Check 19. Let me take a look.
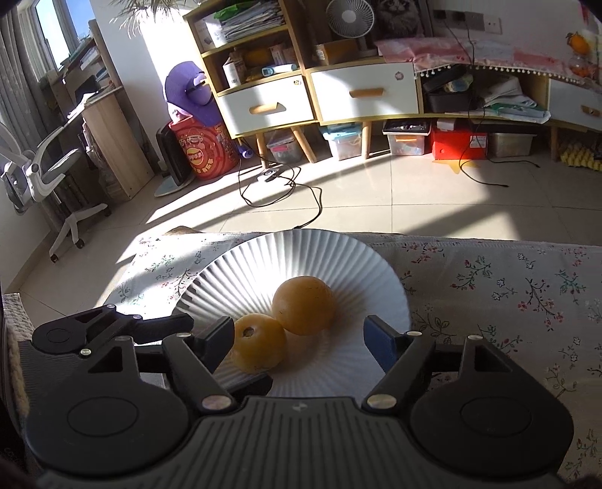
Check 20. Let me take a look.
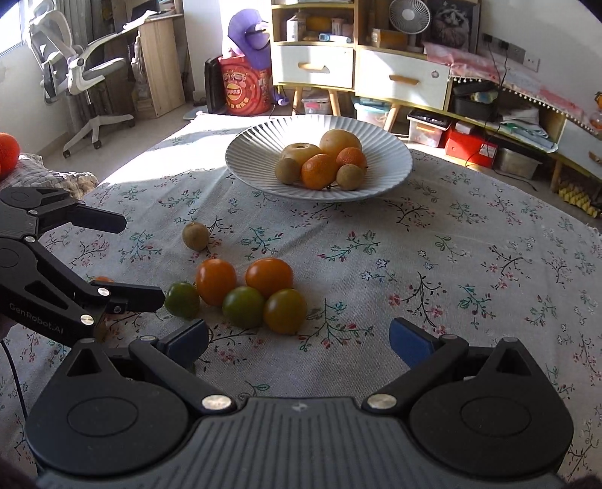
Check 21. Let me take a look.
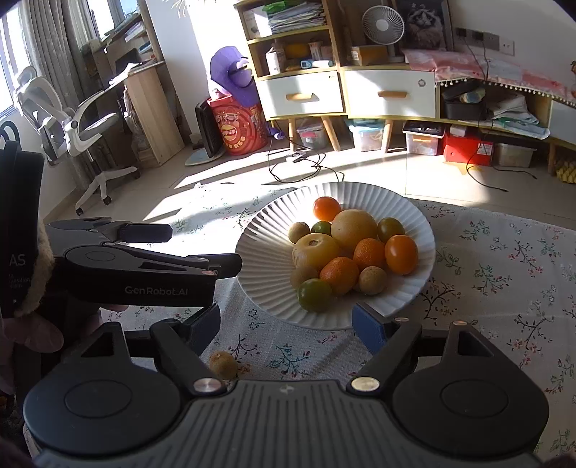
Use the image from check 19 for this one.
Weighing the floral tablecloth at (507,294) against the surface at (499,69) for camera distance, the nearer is the floral tablecloth at (507,294).
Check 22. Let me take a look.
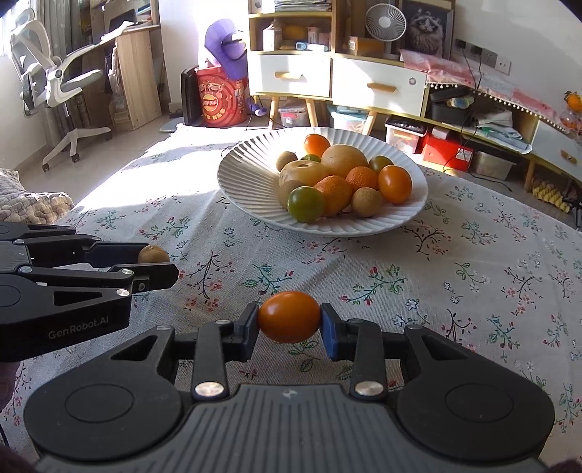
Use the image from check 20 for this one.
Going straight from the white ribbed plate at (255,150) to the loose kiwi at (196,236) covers 14.4 cm.
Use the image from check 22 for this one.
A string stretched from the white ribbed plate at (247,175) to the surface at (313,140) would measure 8.6 cm.
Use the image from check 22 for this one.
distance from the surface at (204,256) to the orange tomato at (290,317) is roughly 12.5 cm
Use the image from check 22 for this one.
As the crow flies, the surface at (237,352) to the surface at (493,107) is 128.5 cm.
